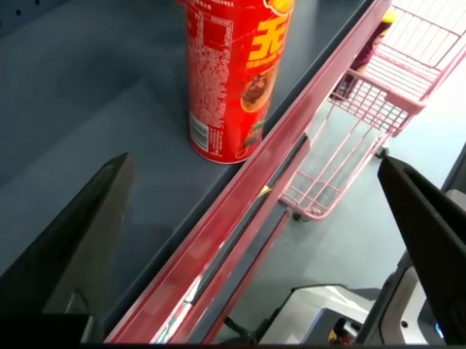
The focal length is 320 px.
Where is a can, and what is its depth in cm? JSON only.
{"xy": [238, 28], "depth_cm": 17.7}
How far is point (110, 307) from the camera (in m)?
0.209
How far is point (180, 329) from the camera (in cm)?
58.4
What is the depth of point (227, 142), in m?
0.254
